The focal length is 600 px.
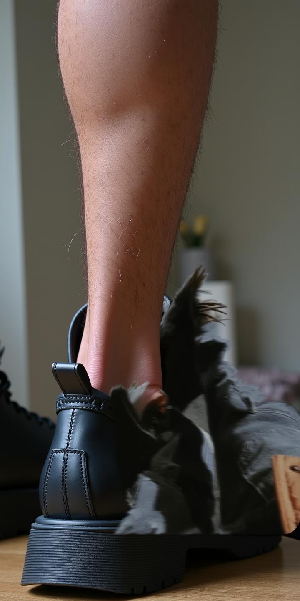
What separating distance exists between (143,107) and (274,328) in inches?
156

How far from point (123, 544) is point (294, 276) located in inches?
158

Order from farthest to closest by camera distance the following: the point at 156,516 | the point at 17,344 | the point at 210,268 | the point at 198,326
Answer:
the point at 210,268 → the point at 17,344 → the point at 198,326 → the point at 156,516

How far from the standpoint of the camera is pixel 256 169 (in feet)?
14.4

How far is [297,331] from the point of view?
429 cm

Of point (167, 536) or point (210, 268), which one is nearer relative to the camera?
point (167, 536)

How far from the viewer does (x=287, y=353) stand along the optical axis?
427cm

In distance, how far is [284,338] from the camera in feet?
14.1

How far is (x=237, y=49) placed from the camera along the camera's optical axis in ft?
14.4

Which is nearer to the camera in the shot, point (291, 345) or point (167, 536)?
point (167, 536)

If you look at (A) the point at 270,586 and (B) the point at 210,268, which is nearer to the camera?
(A) the point at 270,586

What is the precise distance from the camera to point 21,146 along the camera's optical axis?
2529 mm

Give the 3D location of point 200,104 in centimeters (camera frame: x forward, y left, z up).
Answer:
(51, -4, 17)

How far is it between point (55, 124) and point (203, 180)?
6.43 feet

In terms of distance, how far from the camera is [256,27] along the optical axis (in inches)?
170

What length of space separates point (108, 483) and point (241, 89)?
4359mm

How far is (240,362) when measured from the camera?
439 centimetres

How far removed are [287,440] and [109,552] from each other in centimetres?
17

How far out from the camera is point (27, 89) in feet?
8.48

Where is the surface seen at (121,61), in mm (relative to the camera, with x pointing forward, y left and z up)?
(490, 23, 195)

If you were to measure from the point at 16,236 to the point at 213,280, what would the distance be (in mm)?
2222

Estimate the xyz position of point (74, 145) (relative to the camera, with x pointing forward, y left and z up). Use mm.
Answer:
(617, 78, 160)

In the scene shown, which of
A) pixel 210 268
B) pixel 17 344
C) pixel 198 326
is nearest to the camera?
pixel 198 326
